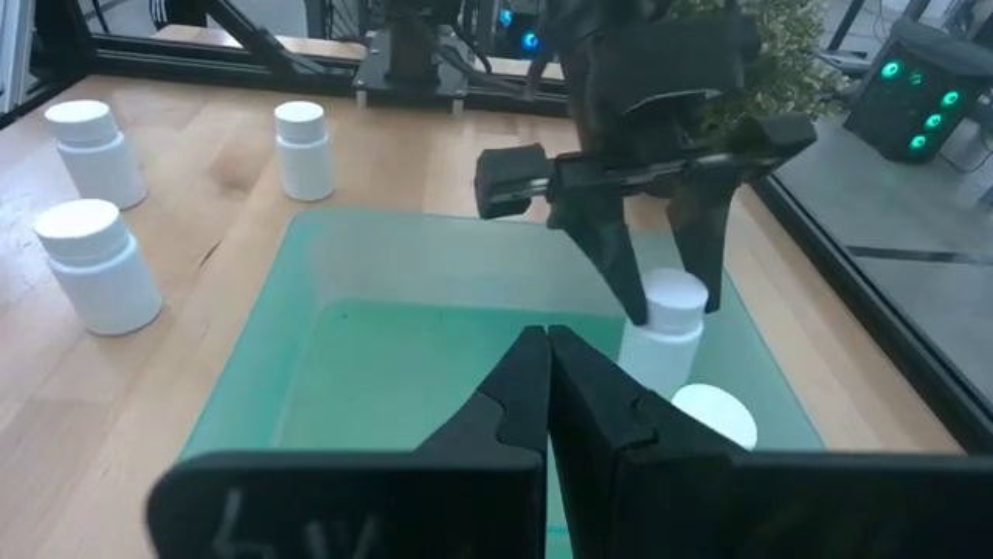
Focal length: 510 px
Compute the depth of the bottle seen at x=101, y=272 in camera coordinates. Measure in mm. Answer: 265 millimeters
